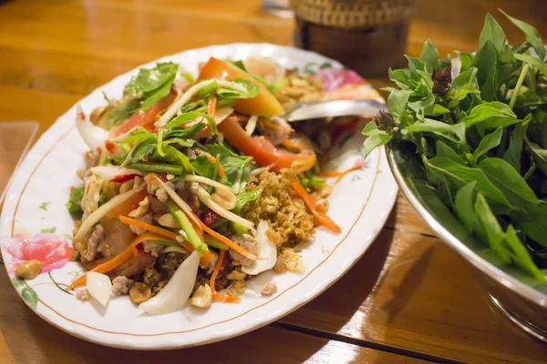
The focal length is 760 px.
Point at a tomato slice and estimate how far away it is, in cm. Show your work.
Pixel: (263, 147)
Endpoints: (219, 129), (310, 167)
Span in the image = √((310 - 219)² + (167 - 129)²) = 99 px
Actual span ≈ 6.5 cm
Distance from the camera = focal length · actual span / span in the image = 760 · 6.5 / 99 = 49.9 cm
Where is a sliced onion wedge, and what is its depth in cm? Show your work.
Pixel: (175, 288)
Endpoints: (153, 314), (199, 255)
Span in the image = √((199 - 153)² + (314 - 255)²) = 75 px
Actual span ≈ 4.2 cm
Distance from the camera = focal length · actual span / span in the image = 760 · 4.2 / 75 = 42.6 cm
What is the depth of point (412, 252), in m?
0.48
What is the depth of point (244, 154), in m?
0.50
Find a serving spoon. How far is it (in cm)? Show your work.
Pixel: (332, 109)
Endpoints: (281, 116), (385, 106)
Span in the image = √((385 - 281)² + (116 - 106)²) = 104 px
Actual span ≈ 7.4 cm
Distance from the camera = focal length · actual span / span in the image = 760 · 7.4 / 104 = 54.1 cm
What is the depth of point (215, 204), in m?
0.45
